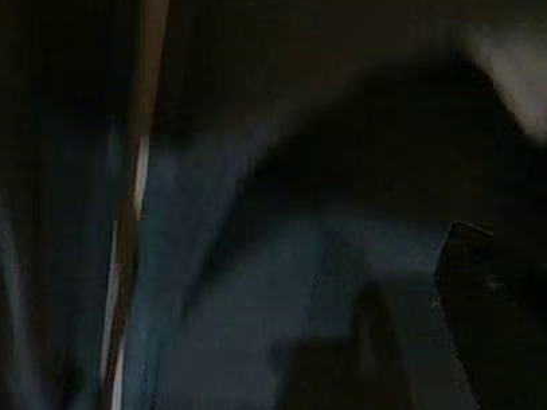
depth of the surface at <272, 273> around 15.5 centimeters
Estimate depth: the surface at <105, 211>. around 16.4 centimeters
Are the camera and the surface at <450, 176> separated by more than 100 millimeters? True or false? true
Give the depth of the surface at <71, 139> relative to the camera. around 15.8 centimeters
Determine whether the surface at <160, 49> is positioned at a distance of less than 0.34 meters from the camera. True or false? true
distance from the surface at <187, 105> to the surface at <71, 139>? around 2.2 centimeters
